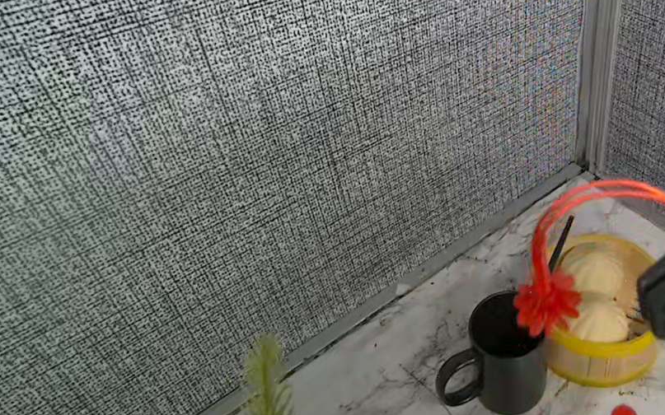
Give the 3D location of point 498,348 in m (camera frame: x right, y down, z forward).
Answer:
(0.174, 0.141, 0.564)

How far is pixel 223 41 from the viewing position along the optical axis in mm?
523

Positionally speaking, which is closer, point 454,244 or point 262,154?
point 262,154

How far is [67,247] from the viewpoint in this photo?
547 millimetres

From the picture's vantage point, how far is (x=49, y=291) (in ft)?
1.83

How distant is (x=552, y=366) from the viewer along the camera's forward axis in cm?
55.9

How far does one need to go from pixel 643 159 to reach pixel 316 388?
0.55 metres

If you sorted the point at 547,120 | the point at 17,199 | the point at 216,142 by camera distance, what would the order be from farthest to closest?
the point at 547,120, the point at 216,142, the point at 17,199

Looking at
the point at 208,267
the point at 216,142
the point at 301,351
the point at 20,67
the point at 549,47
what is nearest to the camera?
the point at 20,67

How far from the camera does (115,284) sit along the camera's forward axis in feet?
1.91

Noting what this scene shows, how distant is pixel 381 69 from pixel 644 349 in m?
0.40

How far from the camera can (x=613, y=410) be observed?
51.4 cm

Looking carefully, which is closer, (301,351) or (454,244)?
(301,351)

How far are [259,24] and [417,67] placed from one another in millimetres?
182

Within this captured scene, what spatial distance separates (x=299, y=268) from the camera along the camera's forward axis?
67.3 centimetres

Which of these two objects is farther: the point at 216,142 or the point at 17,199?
the point at 216,142

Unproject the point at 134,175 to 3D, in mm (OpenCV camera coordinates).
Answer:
(-153, -25, 545)

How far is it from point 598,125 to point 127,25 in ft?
2.06

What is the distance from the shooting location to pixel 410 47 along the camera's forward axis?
610 mm

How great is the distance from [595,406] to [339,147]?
37.7 centimetres

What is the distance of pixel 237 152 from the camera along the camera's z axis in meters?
0.58

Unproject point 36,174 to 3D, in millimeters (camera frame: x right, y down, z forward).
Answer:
(-206, -23, 510)

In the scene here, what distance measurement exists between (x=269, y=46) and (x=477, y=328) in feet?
1.05
